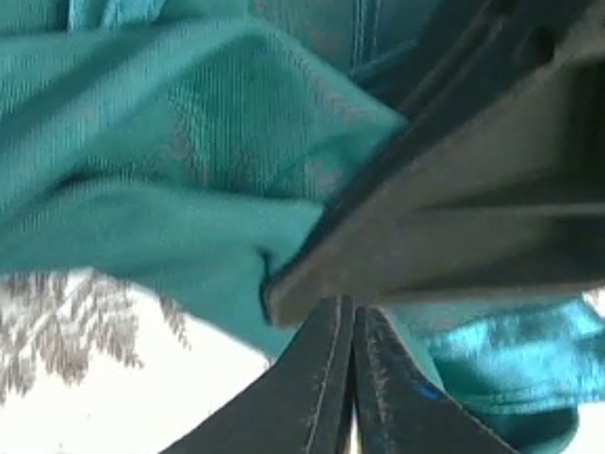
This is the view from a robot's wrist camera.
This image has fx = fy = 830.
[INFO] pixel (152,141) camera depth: 6 inches
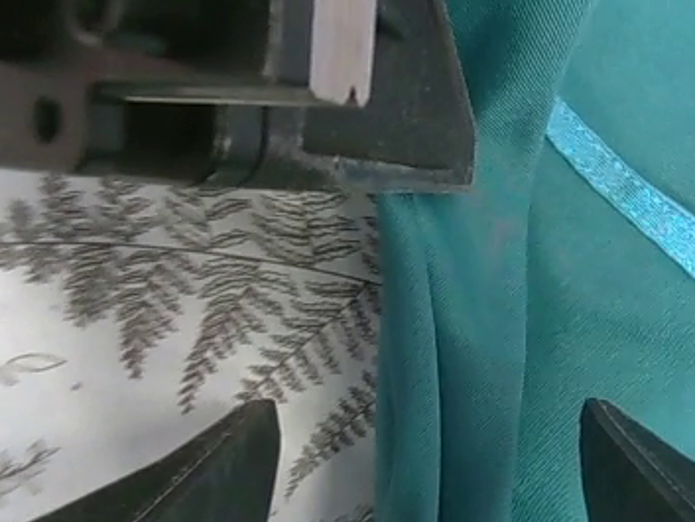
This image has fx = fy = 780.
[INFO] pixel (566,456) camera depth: 7 inches
